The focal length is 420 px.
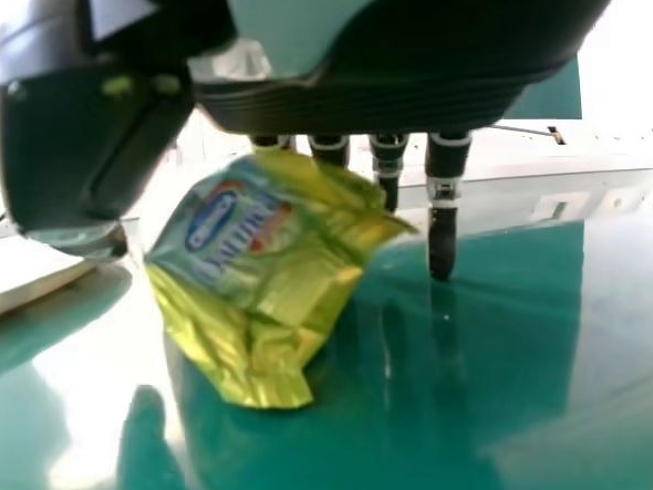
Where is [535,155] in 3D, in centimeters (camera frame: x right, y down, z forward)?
(33.2, -14.4, 60.7)

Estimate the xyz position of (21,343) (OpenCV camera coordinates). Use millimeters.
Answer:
(-113, 36, 129)

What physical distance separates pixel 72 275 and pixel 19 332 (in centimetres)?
4.4

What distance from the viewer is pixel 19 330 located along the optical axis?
0.14 meters

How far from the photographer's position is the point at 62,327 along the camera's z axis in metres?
0.14

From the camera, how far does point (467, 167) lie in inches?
22.97

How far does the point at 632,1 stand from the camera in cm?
67.4

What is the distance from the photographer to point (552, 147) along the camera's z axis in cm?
62.0

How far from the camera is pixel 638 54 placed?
0.70 metres

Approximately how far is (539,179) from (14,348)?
1.987ft

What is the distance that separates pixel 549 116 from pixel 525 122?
86mm

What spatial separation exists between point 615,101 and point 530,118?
24.5cm

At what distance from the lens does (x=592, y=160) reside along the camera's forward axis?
619mm

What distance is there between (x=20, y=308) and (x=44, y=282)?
2.5cm

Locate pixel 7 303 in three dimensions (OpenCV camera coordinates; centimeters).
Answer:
(-12.6, 2.3, 13.6)

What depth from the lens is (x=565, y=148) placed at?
0.62 m

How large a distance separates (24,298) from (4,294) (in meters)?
0.01

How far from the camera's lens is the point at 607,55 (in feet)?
2.28
